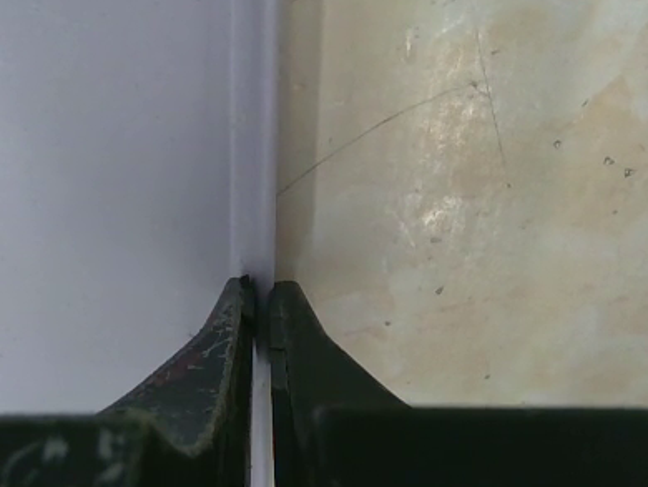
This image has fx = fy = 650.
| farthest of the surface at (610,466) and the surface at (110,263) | the surface at (110,263) |
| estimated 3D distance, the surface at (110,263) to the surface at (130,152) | 0.03 meters |
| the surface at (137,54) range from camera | 0.13 meters |
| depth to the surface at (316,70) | 0.14 meters |
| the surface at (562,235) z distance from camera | 0.16 meters |
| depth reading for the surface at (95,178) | 0.14 meters |
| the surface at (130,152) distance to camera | 0.14 meters |
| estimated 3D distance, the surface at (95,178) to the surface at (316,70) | 0.05 meters |
